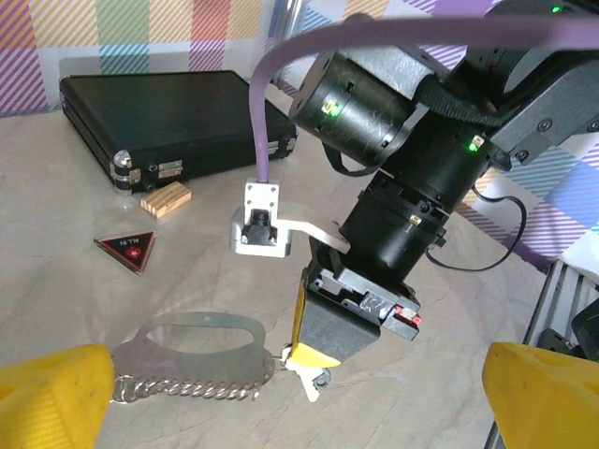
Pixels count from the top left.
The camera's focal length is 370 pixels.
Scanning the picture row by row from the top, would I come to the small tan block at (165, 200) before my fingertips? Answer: Yes
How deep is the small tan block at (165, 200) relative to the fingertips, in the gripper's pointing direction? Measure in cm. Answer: 36.6 cm
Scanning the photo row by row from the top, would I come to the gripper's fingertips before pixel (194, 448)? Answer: Yes
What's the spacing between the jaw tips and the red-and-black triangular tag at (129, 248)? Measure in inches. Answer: 14.4 in
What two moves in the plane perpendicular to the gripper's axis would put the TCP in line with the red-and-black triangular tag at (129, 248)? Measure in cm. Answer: Left by 18.4 cm and down by 12.9 cm
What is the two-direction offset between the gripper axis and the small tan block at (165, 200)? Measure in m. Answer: Left by 0.164 m and down by 0.103 m
